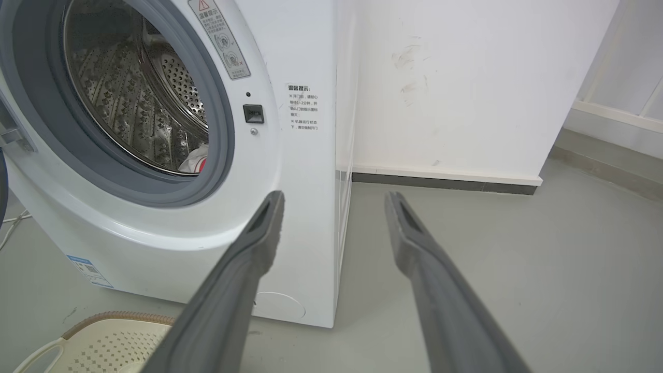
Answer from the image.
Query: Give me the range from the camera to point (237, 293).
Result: 6.8 centimetres.
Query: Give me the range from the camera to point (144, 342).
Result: 46.0 centimetres.
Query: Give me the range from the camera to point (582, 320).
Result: 54.7 centimetres.
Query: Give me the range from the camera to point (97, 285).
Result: 61.3 centimetres.
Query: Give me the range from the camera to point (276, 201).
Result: 10.0 centimetres.
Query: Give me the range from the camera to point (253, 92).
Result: 28.7 centimetres.
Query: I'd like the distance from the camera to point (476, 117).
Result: 81.0 centimetres.
